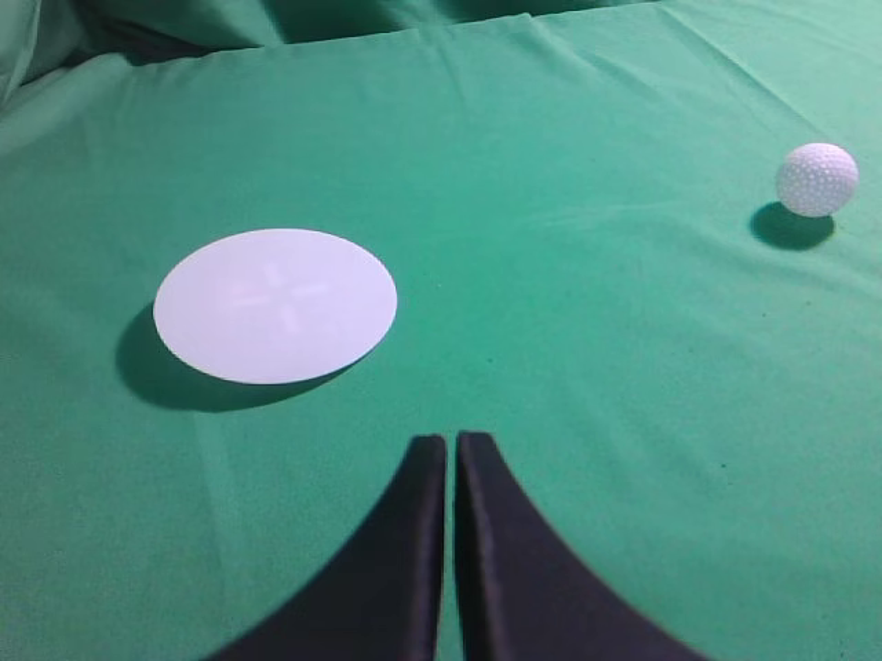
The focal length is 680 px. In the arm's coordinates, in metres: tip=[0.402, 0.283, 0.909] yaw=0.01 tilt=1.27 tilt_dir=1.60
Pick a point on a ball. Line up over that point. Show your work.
Ball: at (815, 178)
Going straight down, the gripper lands: below the image
Error right in the image ≈ 0.185 m
Error up in the image ≈ 0.246 m
Image right, in the arm's axes = (cos(yaw), sin(yaw)) = (cos(0.01), sin(0.01)) = (1.000, 0.010)
Image up, in the arm's axes = (-sin(yaw), cos(yaw)) = (-0.010, 1.000)
Move = error right * image right + error up * image up = 0.185 * (1.000, 0.010) + 0.246 * (-0.010, 1.000) = (0.183, 0.248) m
Target = tip + move = (0.402, 0.283) + (0.183, 0.248) = (0.585, 0.531) m
Distance to move = sqrt(0.183^2 + 0.248^2) = 0.308 m
Lined up before moving (within 0.02 m)? 0.308 >= 0.02, so no
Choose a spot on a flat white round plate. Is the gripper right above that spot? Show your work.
Flat white round plate: at (276, 305)
Going straight down, the gripper lands: below the image
Error right in the image ≈ -0.092 m
Error up in the image ≈ 0.189 m
Image right, in the arm's axes = (cos(yaw), sin(yaw)) = (cos(0.01), sin(0.01)) = (1.000, 0.010)
Image up, in the arm's axes = (-sin(yaw), cos(yaw)) = (-0.010, 1.000)
Move = error right * image right + error up * image up = -0.092 * (1.000, 0.010) + 0.189 * (-0.010, 1.000) = (-0.094, 0.188) m
Target = tip + move = (0.402, 0.283) + (-0.094, 0.188) = (0.308, 0.471) m
Distance to move = sqrt((-0.094)^2 + 0.188^2) = 0.210 m
Lined up (within 0.02 m)? 0.210 >= 0.02, so no
